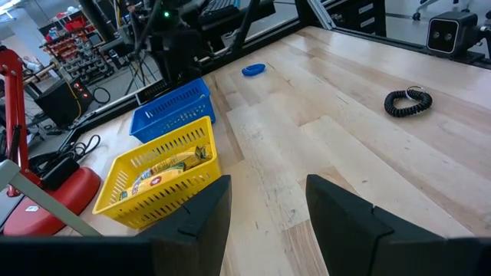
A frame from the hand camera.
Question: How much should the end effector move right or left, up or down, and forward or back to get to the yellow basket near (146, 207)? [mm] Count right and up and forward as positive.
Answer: (-128, -115, +146)

